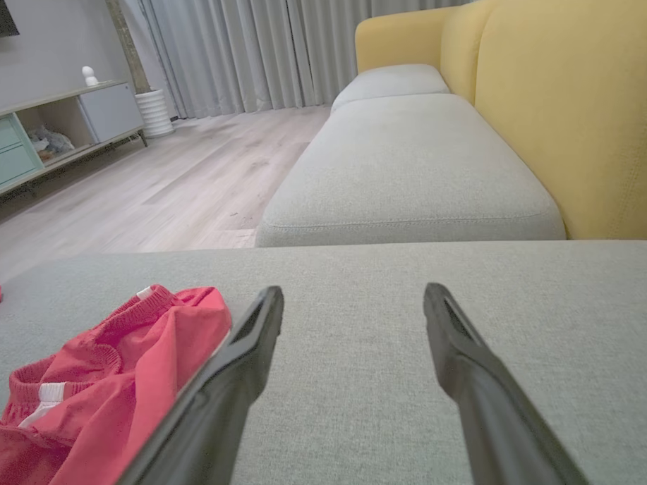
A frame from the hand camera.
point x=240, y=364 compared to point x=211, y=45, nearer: Point x=240, y=364.
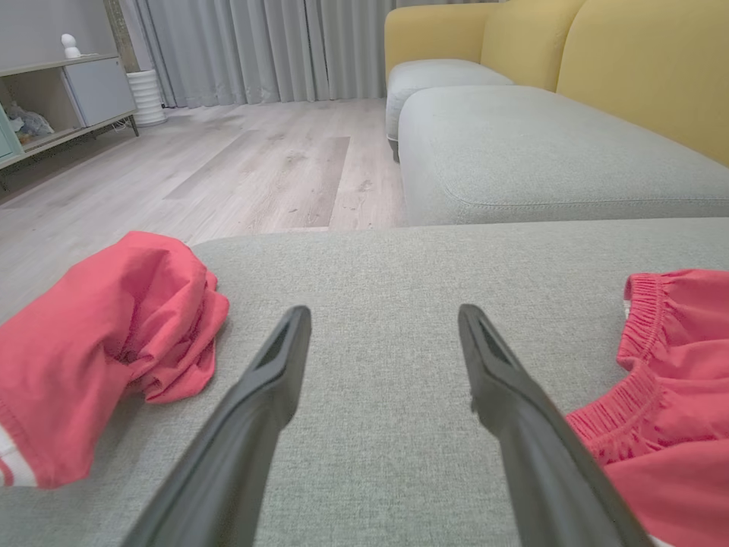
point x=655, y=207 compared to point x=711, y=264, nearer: Point x=711, y=264.
